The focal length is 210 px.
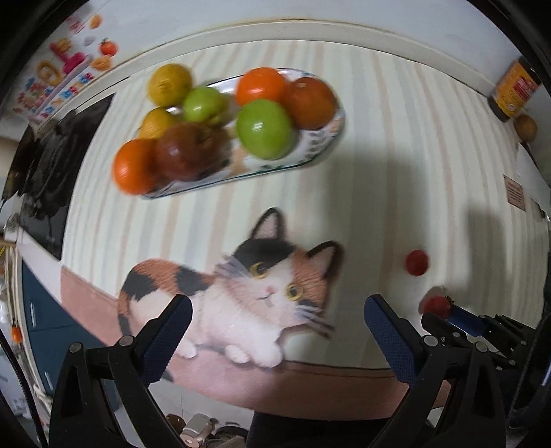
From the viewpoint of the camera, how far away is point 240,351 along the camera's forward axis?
0.20 meters

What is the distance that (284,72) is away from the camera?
0.705 ft

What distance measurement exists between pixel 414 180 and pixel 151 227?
322 mm

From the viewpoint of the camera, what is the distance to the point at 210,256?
21.6 cm

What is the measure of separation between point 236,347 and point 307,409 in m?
0.11

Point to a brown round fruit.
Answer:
[525,128]

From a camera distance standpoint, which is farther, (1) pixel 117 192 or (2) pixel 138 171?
(1) pixel 117 192

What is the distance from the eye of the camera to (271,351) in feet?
0.63

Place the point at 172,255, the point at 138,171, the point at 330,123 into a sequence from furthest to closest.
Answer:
the point at 172,255, the point at 330,123, the point at 138,171

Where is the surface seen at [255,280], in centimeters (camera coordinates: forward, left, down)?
(20.7, 2.1, 4.6)

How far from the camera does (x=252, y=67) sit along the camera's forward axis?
256 millimetres

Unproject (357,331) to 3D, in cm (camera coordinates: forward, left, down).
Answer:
(18.5, -8.1, 9.8)

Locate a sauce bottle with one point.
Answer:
(513, 91)

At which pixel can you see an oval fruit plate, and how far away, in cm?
(324,141), 19.3 cm

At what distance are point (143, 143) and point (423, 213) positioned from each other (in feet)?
1.02

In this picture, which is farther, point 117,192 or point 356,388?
point 117,192

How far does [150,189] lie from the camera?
0.653 feet

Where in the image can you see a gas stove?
[41, 172]

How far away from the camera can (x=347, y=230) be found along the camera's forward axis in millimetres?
202

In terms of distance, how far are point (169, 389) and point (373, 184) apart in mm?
1509

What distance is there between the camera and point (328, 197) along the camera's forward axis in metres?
0.21
